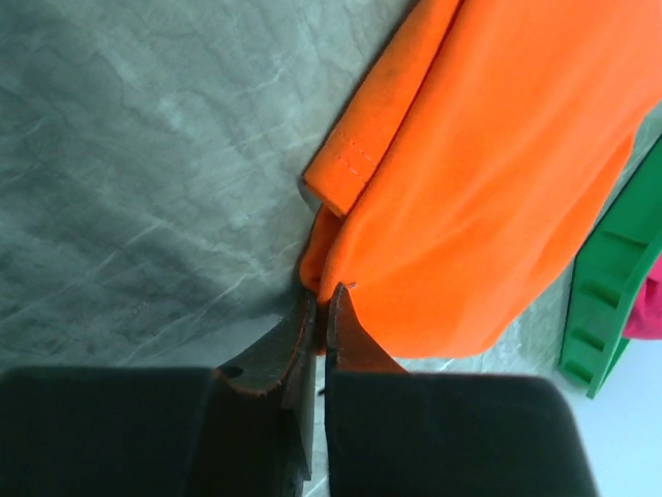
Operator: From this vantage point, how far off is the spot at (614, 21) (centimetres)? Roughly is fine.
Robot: 16
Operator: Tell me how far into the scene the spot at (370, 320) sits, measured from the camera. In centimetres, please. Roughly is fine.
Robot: 16
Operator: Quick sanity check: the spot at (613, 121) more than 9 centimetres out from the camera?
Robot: Yep.
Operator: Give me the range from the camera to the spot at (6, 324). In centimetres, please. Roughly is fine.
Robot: 9
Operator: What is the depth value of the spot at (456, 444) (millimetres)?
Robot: 30
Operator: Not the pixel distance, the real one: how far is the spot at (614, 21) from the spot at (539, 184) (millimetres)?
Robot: 70
